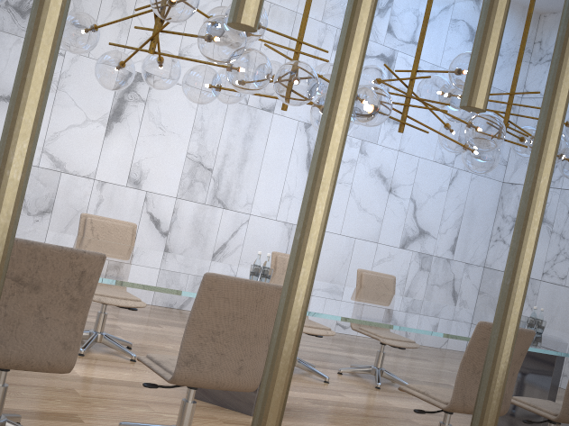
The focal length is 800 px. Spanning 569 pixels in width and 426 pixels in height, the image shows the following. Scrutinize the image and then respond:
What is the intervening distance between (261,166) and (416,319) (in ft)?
14.0

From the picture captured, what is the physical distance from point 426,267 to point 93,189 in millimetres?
4907

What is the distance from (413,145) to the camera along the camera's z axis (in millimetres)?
10797

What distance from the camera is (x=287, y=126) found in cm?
971

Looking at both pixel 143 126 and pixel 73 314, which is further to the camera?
pixel 143 126

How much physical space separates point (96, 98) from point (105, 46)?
0.57 metres

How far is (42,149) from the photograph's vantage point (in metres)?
8.16

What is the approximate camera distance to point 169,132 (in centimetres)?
889

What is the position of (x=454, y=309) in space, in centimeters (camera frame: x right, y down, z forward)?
(158, 90, 765)

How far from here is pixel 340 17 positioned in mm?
9925

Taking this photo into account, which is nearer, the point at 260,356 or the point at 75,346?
the point at 75,346

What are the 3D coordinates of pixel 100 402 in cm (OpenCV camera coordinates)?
(-110, 113, 476)

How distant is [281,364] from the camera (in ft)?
2.05

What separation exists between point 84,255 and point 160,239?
5.58 metres

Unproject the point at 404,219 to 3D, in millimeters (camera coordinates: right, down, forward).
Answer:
(1598, 80, 10867)

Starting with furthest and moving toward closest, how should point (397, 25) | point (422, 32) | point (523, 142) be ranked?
1. point (397, 25)
2. point (523, 142)
3. point (422, 32)

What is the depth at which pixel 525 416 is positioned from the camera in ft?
22.5

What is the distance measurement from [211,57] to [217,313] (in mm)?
1501

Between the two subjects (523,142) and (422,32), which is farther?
(523,142)

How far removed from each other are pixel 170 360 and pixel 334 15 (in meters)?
6.65

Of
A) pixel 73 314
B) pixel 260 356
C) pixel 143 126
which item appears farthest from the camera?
pixel 143 126

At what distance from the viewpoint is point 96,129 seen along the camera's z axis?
8428 millimetres

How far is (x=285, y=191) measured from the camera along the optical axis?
9.80 m
